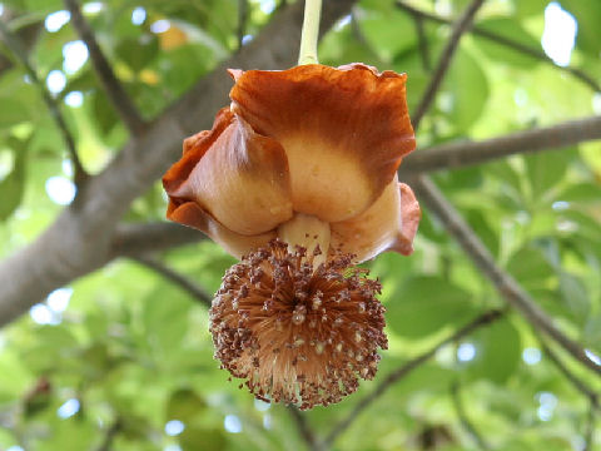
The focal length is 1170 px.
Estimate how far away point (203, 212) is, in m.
0.42
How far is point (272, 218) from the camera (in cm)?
41.6
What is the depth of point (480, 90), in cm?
72.6
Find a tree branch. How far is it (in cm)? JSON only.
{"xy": [407, 371], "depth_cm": 69.2}
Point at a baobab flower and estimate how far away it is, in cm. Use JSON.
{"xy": [301, 222], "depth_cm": 42.1}
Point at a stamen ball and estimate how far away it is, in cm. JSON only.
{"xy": [298, 326], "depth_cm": 42.0}
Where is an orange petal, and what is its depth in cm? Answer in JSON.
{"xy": [331, 130], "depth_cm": 40.0}
